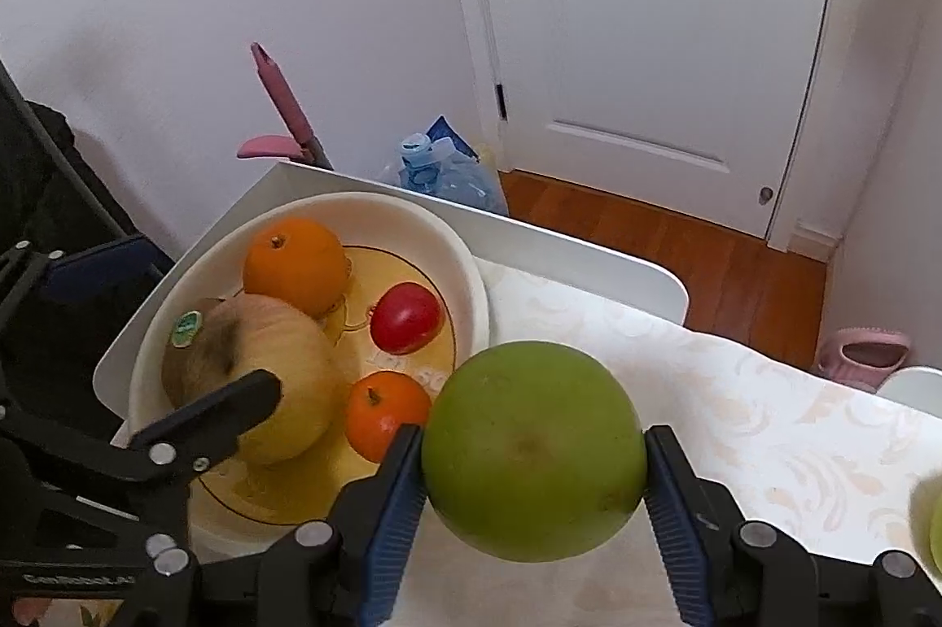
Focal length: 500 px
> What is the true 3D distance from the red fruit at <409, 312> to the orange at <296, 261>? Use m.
Around 0.064 m.
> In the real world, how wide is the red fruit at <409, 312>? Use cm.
Around 3.5 cm.
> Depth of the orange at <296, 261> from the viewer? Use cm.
Around 22.2 cm.
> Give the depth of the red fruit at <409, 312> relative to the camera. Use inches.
Around 8.6 in.
